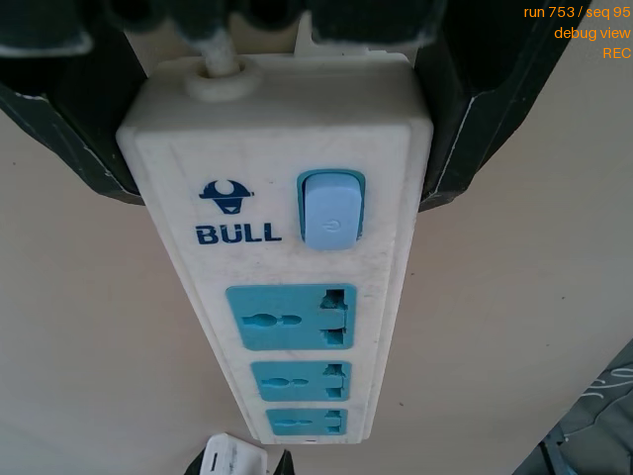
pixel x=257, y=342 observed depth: 11.5 centimetres
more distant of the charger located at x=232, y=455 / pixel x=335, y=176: The charger located at x=232, y=455
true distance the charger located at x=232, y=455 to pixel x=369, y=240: 25.5 centimetres
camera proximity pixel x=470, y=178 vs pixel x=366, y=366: Pixel x=470, y=178
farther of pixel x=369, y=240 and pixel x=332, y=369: Pixel x=332, y=369
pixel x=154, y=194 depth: 7.4 centimetres
